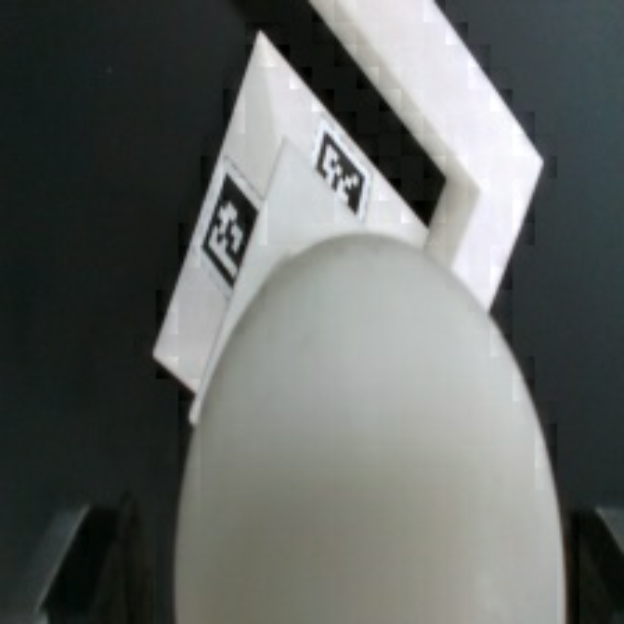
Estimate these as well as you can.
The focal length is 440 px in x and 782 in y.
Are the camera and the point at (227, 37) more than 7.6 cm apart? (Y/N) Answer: Y
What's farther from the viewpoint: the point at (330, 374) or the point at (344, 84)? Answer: The point at (344, 84)
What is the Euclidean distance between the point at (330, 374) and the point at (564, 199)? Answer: Around 17.7 cm
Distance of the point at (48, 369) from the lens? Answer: Around 18.3 cm
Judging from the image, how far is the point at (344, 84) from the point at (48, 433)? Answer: Around 15.0 cm
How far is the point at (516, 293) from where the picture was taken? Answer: Around 21.3 cm
